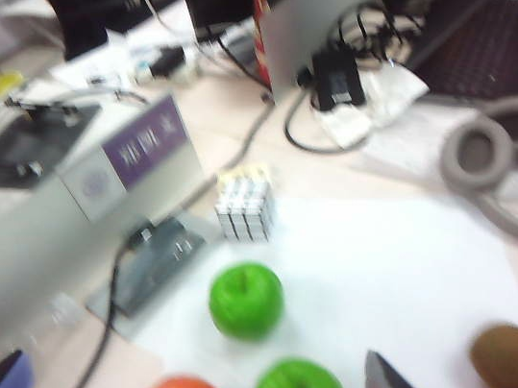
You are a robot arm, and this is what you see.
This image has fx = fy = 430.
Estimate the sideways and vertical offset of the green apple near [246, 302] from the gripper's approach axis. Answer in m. 0.016 metres to the right and 0.226 metres down
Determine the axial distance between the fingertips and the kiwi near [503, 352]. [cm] 18.3 centimetres
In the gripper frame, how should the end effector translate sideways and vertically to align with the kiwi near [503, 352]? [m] 0.225 metres to the right and 0.215 metres down
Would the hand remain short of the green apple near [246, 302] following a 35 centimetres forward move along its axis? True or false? False
